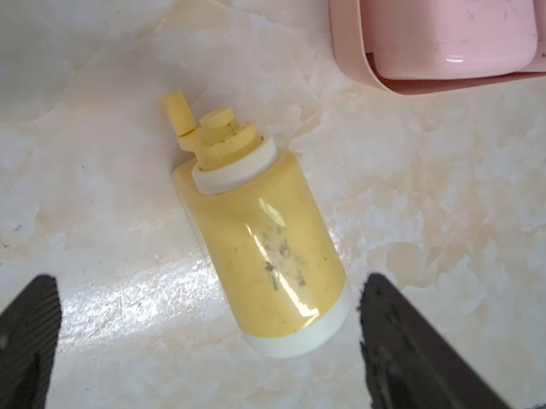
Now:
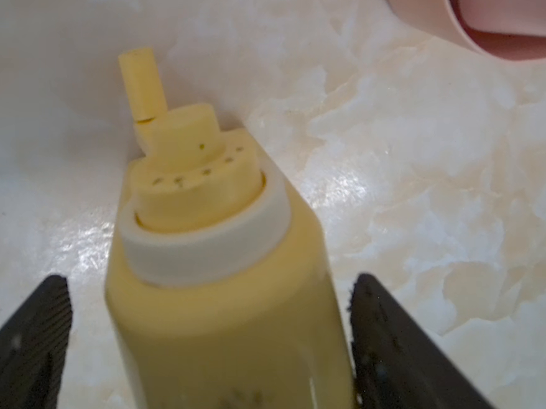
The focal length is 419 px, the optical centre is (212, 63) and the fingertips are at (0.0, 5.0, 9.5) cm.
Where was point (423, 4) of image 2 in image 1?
[355, 64]
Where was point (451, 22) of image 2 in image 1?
[370, 74]
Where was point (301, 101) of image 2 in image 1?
[286, 127]
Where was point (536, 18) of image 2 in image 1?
[410, 68]
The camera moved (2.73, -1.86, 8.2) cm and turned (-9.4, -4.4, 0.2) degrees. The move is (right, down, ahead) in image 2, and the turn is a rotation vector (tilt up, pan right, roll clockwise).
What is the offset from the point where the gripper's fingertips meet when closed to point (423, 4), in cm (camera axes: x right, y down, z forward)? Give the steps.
Same point in image 1: (355, 64)
Lens distortion: small
With the camera's turn undone = (355, 64) rotated by (9.4, 4.4, -0.2) degrees = (394, -7)
Shift in x = 394 - 423 = -29 px
Pixels from centre = 394 - 212 = 182 px
Depth = (focal length * move right - pixels from centre * move ahead) / shift = (419 * 2.73 - 182 * 8.2) / (-29) = (1143.87 - 1492.4) / (-29) = -348.53 / (-29) = 12.0 cm
Right of the camera = (x - centre x) * depth / focal length = (423 - 212) * 12.0 / 419 = 6.0 cm
Down from the camera = (y - centre y) * depth / focal length = (4 - 63) * 12.0 / 419 = -1.7 cm
Offset = (right, down, depth) - fingertips = (6.0, -1.7, 12.0) - (0.0, 5.0, 9.5) = (6.0, -6.7, 2.5) cm
Would the fingertips close on that exact spot? no
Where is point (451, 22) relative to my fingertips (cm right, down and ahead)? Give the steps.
Same point in image 1: (370, 74)
Lens distortion: small
With the camera's turn undone = (370, 74) rotated by (9.4, 4.4, -0.2) degrees = (410, 3)
Shift in x = 410 - 451 = -41 px
Pixels from centre = 410 - 212 = 198 px
Depth = (focal length * move right - pixels from centre * move ahead) / shift = (419 * 2.73 - 198 * 8.2) / (-41) = (1143.87 - 1623.6) / (-41) = -479.73 / (-41) = 11.7 cm
Right of the camera = (x - centre x) * depth / focal length = (451 - 212) * 11.7 / 419 = 6.7 cm
Down from the camera = (y - centre y) * depth / focal length = (22 - 63) * 11.7 / 419 = -1.1 cm
Offset = (right, down, depth) - fingertips = (6.7, -1.1, 11.7) - (0.0, 5.0, 9.5) = (6.7, -6.1, 2.2) cm
Would the fingertips close on that exact spot? no
